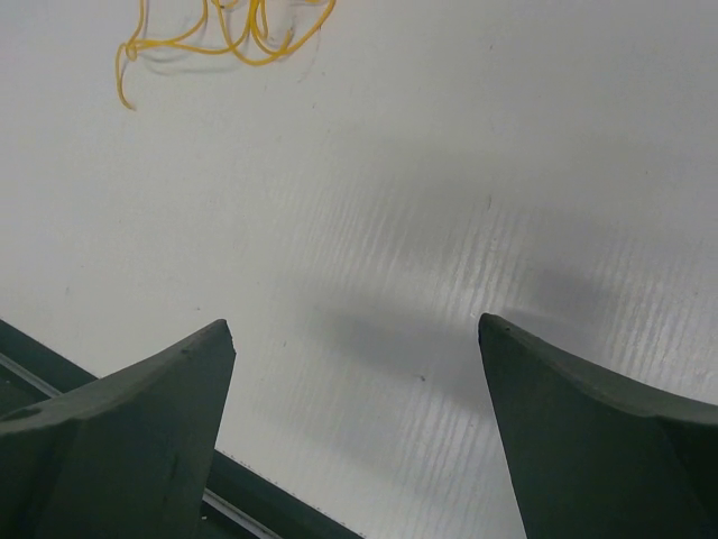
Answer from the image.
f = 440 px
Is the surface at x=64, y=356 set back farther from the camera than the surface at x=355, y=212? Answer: Yep.
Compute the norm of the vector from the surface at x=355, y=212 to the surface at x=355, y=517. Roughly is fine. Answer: About 144 mm.
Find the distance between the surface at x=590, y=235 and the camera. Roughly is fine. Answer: About 171 mm.
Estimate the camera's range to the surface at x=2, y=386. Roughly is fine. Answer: About 310 mm.
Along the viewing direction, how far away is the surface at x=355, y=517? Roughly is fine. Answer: About 205 mm.
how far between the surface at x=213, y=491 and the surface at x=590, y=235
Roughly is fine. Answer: About 229 mm.
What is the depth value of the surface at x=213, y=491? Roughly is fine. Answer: About 240 mm.
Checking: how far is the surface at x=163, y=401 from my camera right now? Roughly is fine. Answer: About 96 mm.
